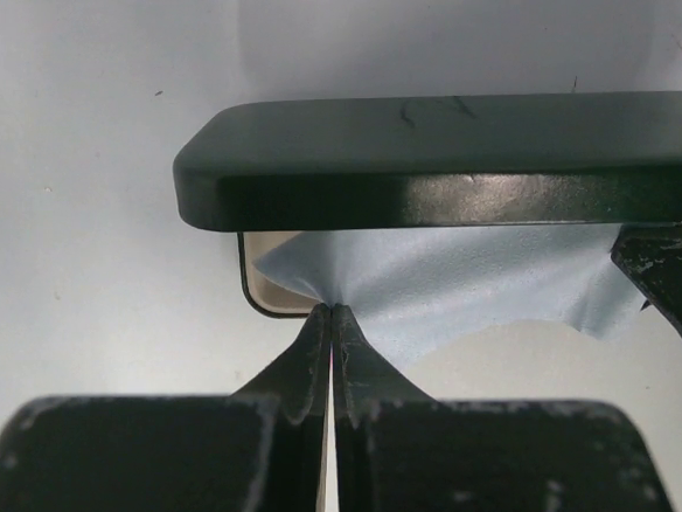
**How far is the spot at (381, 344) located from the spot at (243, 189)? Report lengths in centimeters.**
I get 9.9 cm.

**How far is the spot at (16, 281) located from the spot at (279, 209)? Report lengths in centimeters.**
I get 16.1 cm.

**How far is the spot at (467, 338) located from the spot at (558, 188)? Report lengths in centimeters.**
I get 11.7 cm.

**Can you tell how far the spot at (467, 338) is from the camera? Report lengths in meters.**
It's 0.202 m away.

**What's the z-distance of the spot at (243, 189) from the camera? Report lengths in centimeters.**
The spot at (243, 189) sits about 9.5 cm away.

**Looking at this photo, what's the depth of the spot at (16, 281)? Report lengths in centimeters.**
Depth: 19.4 cm.

